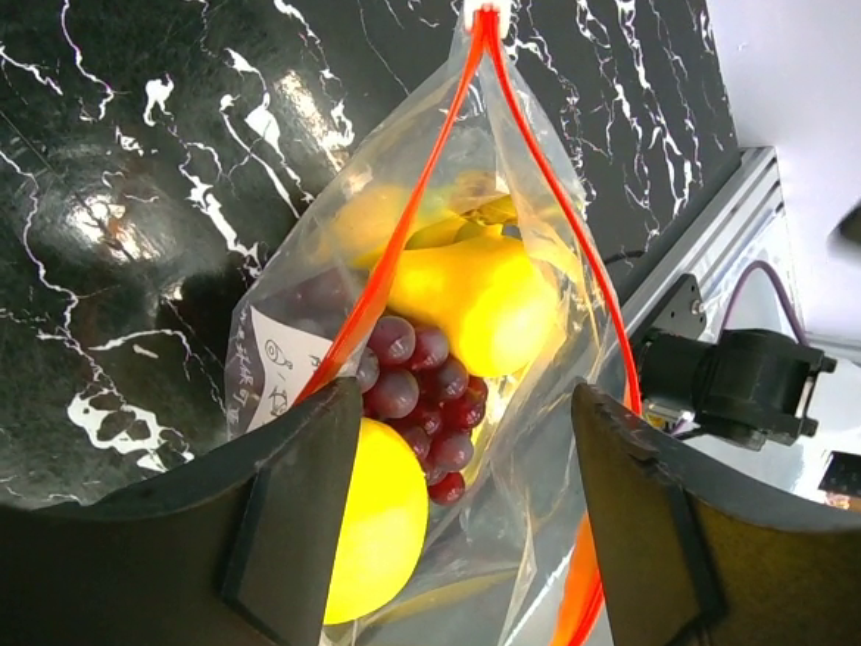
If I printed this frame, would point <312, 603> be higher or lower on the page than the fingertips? lower
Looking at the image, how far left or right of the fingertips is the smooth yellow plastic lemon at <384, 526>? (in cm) left by 3
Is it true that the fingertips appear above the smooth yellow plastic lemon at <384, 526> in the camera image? yes
